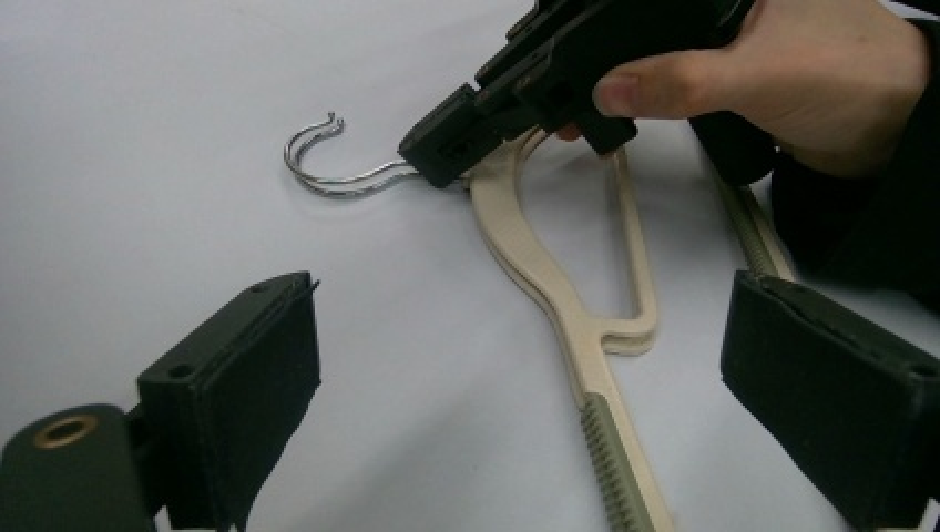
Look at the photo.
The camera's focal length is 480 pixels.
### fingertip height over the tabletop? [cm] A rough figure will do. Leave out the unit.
5

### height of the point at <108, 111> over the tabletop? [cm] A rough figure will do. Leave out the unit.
0

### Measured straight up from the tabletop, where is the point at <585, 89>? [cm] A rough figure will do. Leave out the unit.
5

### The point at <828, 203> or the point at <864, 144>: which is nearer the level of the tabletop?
point at <828, 203>

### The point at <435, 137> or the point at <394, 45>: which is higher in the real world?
point at <435, 137>

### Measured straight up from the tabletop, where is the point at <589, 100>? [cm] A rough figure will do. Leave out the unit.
5

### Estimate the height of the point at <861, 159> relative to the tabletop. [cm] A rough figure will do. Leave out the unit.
4

